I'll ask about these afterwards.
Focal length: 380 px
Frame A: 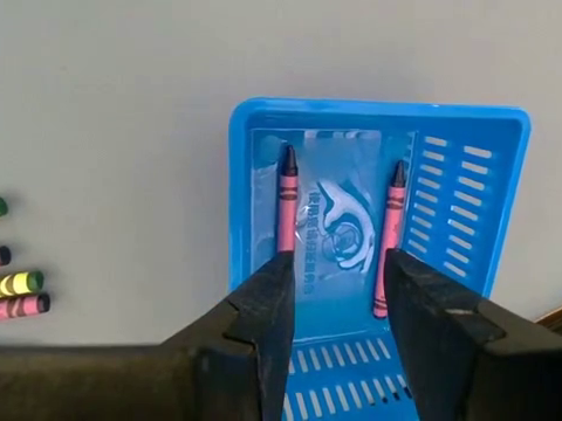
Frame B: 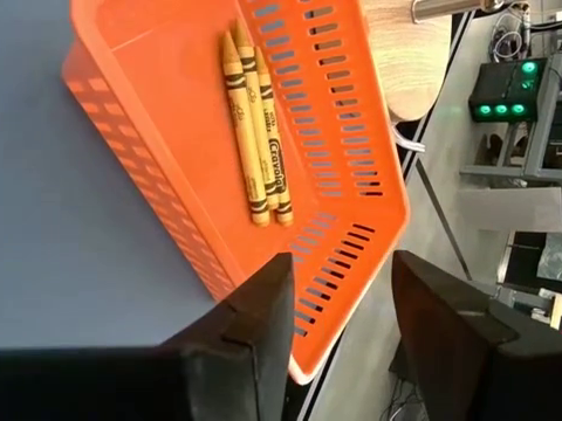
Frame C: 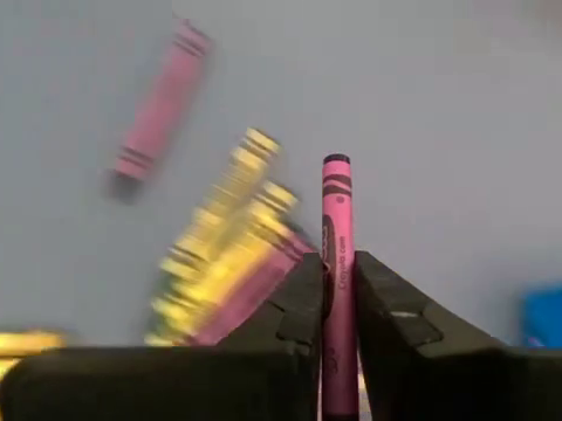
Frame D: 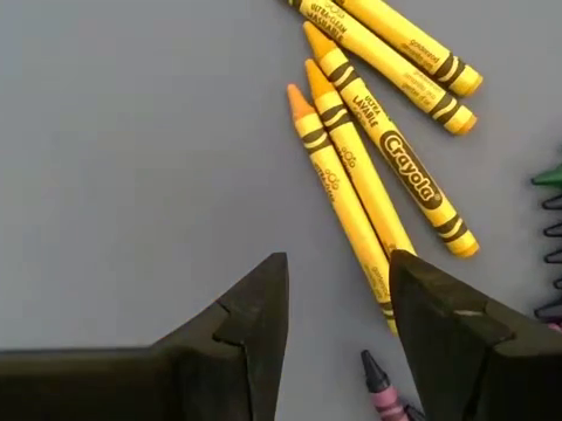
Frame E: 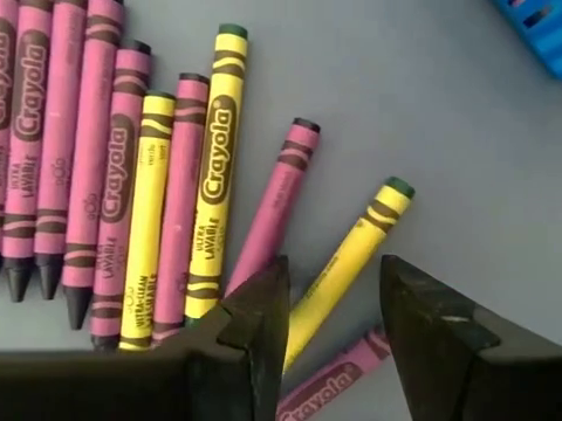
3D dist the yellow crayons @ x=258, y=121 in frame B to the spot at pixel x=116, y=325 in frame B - 108mm
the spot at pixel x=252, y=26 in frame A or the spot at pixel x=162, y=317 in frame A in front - the spot at pixel x=252, y=26 in frame A
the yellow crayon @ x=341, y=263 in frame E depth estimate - 103mm
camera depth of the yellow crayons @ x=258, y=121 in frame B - 184mm
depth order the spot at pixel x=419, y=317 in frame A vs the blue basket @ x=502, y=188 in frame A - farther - the blue basket @ x=502, y=188 in frame A
